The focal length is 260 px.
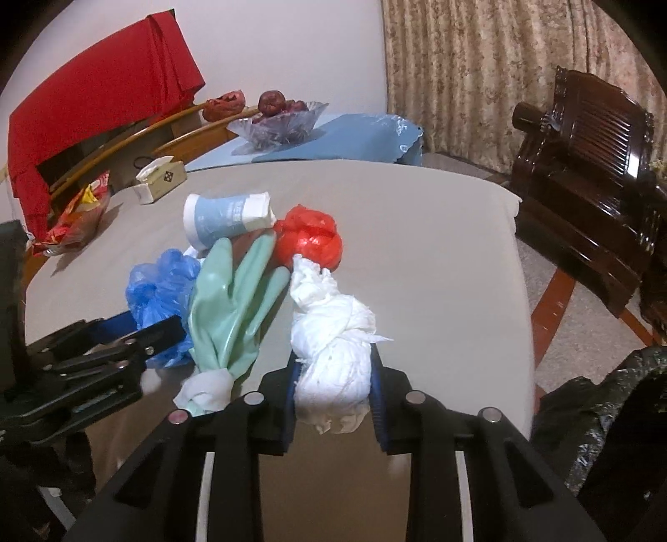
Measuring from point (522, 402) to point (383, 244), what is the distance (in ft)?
0.593

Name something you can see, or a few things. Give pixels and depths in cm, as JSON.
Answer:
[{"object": "twisted white paper wad", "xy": [333, 355], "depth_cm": 9.5}]

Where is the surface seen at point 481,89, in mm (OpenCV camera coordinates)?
(1090, -1434, 1242)

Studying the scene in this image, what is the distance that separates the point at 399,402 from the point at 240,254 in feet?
0.476

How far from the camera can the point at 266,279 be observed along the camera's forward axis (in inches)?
7.21

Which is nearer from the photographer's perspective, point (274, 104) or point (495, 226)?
point (495, 226)

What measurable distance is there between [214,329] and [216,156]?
27.25 inches

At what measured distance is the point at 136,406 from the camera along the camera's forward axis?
140 mm

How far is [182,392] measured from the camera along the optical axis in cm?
11.4

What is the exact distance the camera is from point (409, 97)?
176.9 cm

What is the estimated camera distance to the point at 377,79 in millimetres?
1769

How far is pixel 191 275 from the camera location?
6.18 inches

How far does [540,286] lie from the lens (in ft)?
2.510

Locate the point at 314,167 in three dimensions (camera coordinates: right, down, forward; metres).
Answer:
(-0.035, -0.200, 0.409)

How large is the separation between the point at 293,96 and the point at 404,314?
6.346ft

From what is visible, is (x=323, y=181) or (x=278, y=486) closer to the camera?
(x=278, y=486)

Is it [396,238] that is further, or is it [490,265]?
[396,238]

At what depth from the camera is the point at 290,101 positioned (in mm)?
544
